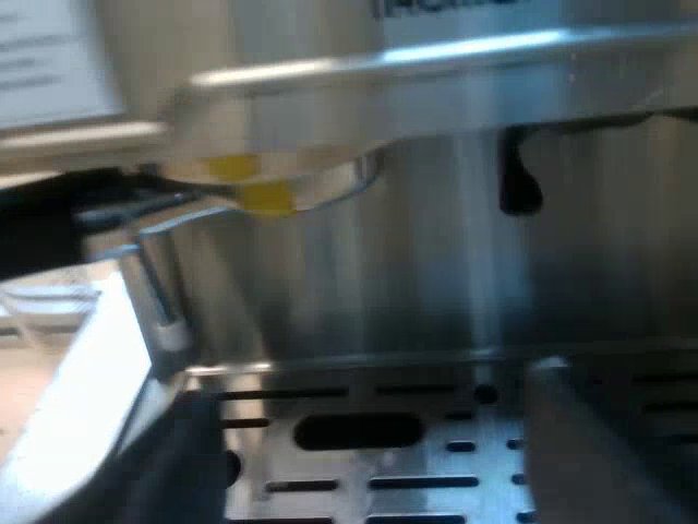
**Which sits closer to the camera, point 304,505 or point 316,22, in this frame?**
point 316,22

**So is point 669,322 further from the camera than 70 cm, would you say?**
no

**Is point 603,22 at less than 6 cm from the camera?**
no

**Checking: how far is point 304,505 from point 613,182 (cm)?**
17.0

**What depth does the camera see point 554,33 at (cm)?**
11.9

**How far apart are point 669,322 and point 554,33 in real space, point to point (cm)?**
21.1

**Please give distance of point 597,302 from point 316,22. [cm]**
21.1

